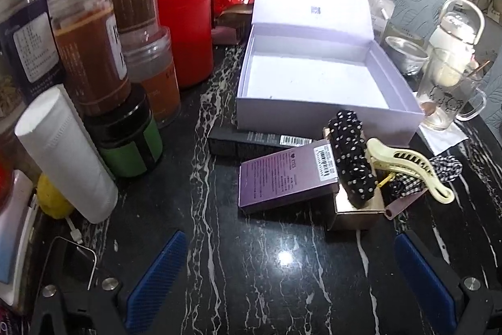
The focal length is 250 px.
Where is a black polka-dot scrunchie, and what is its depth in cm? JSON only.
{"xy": [358, 178], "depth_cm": 19.3}
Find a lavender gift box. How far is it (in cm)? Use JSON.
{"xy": [314, 61], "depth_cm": 42.2}
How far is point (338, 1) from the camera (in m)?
0.406
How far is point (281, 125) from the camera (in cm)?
27.3
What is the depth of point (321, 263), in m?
0.202
